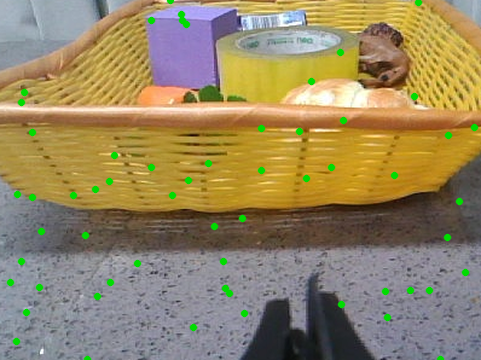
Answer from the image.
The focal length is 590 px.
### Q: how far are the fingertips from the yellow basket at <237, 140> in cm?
15.8 cm

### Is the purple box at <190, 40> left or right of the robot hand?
Left

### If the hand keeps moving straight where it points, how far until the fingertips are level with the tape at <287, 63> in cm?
31.9 cm

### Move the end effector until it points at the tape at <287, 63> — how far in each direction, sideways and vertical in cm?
0.9 cm left, 0.2 cm up

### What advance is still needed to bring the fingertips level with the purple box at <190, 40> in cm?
40.5 cm

